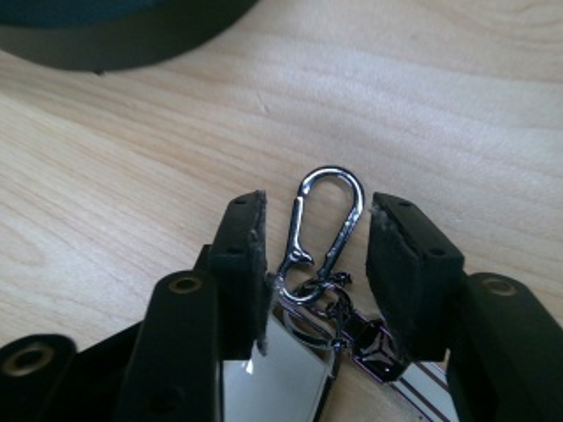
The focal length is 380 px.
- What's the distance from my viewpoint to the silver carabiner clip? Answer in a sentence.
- The silver carabiner clip has a depth from the camera of 5.0 inches.
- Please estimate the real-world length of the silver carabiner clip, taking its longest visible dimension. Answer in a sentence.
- Tip to tip, the silver carabiner clip measures about 1.8 inches.
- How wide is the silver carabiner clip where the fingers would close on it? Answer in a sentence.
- From the image, the width of the silver carabiner clip is estimated at 0.7 inches.
